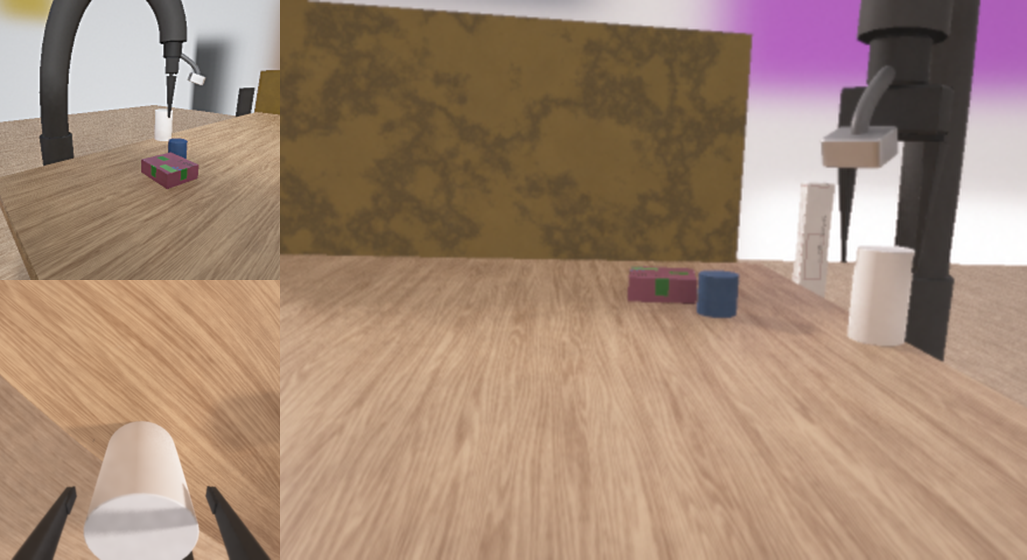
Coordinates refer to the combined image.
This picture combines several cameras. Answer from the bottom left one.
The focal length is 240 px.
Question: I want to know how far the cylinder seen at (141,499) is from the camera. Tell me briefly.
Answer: The cylinder seen at (141,499) is at a depth of 90 millimetres.

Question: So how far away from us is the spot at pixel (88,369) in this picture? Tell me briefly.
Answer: Along the camera's viewing axis, the spot at pixel (88,369) is 161 millimetres out.

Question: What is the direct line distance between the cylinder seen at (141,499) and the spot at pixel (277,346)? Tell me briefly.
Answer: The distance from the cylinder seen at (141,499) to the spot at pixel (277,346) is 148 millimetres.

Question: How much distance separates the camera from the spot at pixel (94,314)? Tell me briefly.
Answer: The spot at pixel (94,314) appears at a camera distance of 149 millimetres.

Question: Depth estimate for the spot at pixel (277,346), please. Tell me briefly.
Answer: The distance from the camera to the spot at pixel (277,346) is 153 millimetres.

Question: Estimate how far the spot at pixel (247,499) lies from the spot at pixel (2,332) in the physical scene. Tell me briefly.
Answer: Going straight from the spot at pixel (2,332) to the spot at pixel (247,499) covers 246 millimetres.

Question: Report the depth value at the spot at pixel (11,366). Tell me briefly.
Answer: From the lens, the spot at pixel (11,366) is about 159 millimetres away.

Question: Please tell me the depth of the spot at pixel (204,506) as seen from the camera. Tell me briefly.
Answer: The spot at pixel (204,506) lies at roughly 197 millimetres from the camera.

